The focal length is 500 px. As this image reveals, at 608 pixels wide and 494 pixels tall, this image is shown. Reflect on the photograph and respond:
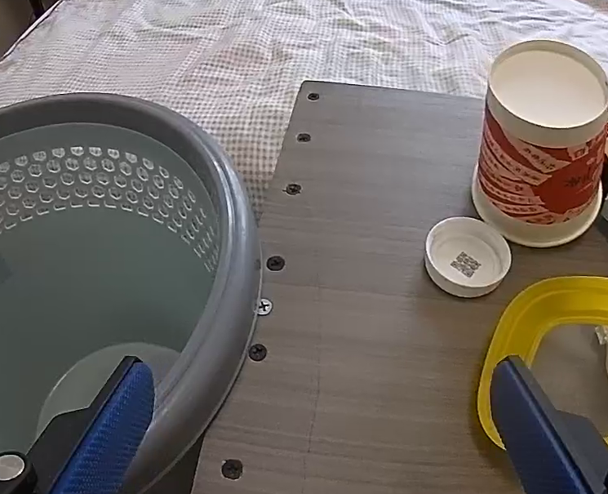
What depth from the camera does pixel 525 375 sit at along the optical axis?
0.101m

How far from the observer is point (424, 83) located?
1.624ft

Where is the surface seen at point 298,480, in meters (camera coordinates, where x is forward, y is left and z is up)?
(0.174, 0.003, -0.087)

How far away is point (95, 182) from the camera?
1.090ft

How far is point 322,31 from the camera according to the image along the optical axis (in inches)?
22.32

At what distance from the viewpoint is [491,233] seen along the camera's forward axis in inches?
9.10

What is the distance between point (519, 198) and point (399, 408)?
0.354 feet

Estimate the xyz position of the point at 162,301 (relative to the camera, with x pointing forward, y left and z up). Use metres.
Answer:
(0.402, 0.117, -0.045)

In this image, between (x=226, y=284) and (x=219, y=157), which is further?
(x=219, y=157)

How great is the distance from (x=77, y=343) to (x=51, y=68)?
35.3 centimetres

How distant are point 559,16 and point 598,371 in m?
0.631

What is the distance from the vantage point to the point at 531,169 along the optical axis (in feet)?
0.635

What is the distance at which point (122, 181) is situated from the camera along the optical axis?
0.327 meters

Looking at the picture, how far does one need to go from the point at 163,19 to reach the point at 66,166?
383 mm

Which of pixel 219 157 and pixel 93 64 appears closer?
pixel 219 157

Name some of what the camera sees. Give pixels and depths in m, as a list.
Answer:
- basket [34, 276]: 0.368 m

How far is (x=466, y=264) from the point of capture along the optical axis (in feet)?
0.759

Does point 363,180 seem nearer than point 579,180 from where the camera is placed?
No
